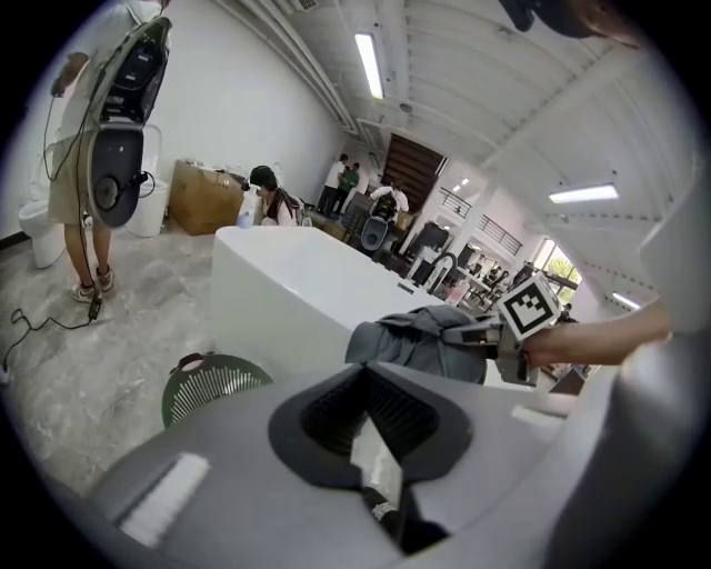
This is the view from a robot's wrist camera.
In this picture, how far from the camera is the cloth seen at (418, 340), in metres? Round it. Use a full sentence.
Along the camera's viewing axis, the cloth seen at (418, 340) is 0.29 metres out.
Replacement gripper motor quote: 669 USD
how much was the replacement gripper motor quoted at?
669 USD
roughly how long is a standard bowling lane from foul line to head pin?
A bowling lane is about 18.3 m (60 ft) from the foul line to the head pin.
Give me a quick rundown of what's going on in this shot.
It's a fisheye view inside a bright, white-walled workspace with a grey marbled floor and several people in the background. A white tub sits in the middle, with a grey cloth held by a gripper in front of it. On the left someone stands with a dark device hanging by their side and cables running down to the floor.
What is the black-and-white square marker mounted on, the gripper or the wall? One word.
Gripper
